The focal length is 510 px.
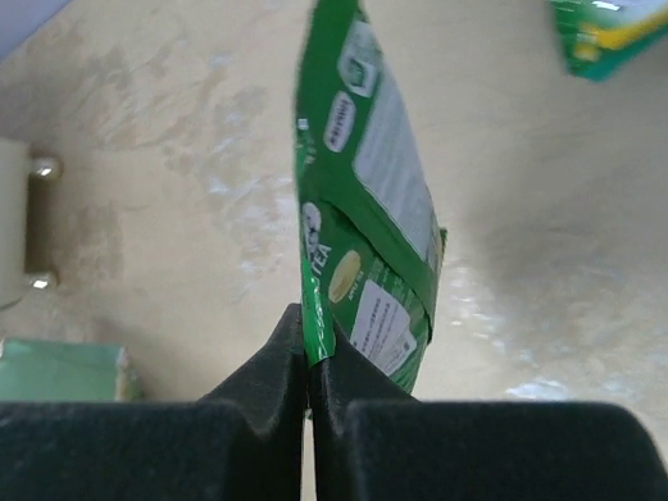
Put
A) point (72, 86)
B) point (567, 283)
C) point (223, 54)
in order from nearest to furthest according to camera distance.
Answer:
1. point (567, 283)
2. point (223, 54)
3. point (72, 86)

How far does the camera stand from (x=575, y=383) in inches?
11.11

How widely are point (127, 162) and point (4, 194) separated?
127 mm

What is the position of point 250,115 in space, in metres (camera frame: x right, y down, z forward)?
(-0.066, -0.105, 0.394)

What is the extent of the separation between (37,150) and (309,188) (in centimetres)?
57.7

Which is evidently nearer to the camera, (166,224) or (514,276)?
(514,276)

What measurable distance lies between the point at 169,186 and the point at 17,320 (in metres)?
0.335

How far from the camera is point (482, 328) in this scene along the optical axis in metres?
0.308

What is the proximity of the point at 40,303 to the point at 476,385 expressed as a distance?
514 millimetres

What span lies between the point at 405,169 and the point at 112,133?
0.423 metres

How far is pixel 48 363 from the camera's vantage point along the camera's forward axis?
0.439 m

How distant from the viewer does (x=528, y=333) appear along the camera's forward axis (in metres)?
0.294

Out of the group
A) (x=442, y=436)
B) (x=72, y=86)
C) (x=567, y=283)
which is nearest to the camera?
(x=442, y=436)

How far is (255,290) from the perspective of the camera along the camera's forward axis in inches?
15.80

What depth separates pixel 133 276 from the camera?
48.3 centimetres

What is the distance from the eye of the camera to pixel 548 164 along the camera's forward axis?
0.931ft

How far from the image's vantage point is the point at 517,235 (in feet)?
0.966

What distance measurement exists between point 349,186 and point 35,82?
0.585 m

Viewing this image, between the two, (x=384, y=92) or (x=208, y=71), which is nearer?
(x=384, y=92)

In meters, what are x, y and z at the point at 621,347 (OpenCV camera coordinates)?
(0.152, 0.052, 0.269)

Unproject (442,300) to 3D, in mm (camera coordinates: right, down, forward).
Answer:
(68, 32, 319)

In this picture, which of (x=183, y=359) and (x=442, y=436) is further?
(x=183, y=359)

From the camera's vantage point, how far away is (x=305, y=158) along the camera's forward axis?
10.7 centimetres
